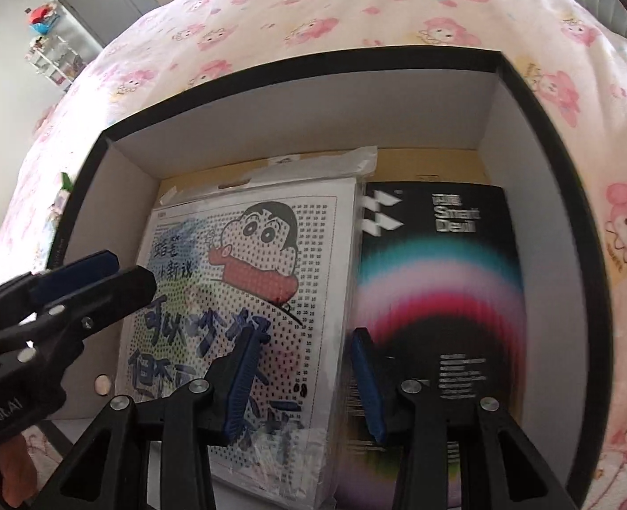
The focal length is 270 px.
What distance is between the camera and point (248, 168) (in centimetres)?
20.2

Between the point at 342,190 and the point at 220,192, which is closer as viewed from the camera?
the point at 342,190

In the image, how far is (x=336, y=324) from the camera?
0.388ft

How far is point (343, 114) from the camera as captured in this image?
15.7 centimetres

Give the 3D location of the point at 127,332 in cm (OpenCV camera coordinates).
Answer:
(-14.4, 5.9, 16.9)

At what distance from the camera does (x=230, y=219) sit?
0.532 ft

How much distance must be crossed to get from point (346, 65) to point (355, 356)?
0.144m

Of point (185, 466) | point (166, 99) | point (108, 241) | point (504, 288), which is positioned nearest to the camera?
point (185, 466)

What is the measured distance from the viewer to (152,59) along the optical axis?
364mm

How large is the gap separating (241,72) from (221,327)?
146mm

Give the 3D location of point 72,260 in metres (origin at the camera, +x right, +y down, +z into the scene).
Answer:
(-0.179, 0.002, 0.144)

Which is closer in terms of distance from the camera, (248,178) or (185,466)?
(185,466)

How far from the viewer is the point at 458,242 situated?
12.9cm

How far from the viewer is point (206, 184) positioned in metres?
0.205

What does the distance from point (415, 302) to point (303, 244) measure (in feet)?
0.206

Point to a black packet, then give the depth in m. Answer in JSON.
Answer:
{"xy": [440, 270], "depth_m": 0.127}

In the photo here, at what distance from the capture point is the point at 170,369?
14.5cm

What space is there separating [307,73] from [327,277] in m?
0.112
